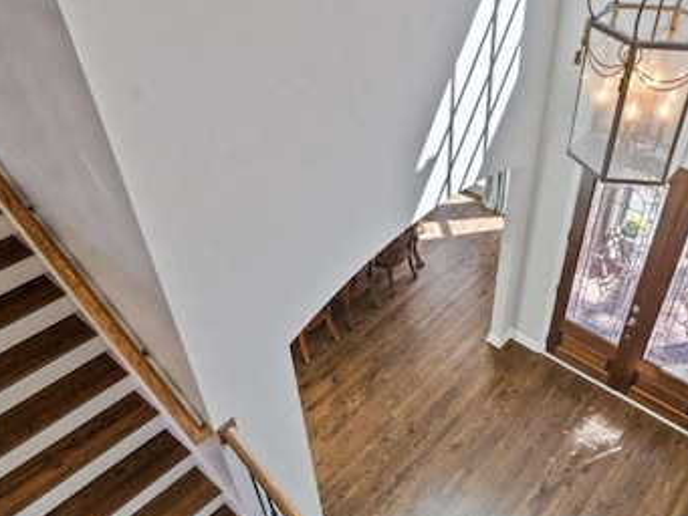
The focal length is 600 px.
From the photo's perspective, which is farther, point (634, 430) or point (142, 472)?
point (634, 430)

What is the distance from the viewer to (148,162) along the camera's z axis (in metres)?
2.11

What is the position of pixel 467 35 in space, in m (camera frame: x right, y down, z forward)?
(0.66, -1.17, 3.13)

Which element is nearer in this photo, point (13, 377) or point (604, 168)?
point (604, 168)

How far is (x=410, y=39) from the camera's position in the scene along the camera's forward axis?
2.83m

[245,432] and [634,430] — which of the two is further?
[634,430]

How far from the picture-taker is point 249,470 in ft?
10.3

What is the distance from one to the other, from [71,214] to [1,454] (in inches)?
56.6

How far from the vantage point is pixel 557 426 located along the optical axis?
184 inches

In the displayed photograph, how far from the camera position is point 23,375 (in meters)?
3.61

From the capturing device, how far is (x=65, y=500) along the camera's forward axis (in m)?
3.58

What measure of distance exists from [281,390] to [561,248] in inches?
101

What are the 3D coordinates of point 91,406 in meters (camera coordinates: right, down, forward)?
(-1.41, 0.85, 3.67)

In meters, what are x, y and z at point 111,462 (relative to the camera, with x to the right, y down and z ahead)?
(-1.31, 1.19, 3.71)

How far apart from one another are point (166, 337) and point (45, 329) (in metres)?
1.44

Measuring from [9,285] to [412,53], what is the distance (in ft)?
8.95

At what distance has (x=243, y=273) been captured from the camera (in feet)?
8.77

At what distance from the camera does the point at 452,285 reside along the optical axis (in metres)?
6.17

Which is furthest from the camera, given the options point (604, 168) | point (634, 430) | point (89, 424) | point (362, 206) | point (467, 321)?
point (467, 321)

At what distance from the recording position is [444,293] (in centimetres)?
608

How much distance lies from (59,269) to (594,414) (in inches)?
155

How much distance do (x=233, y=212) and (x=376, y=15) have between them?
1.04m

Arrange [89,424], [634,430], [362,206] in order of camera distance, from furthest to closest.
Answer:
[634,430] > [89,424] > [362,206]
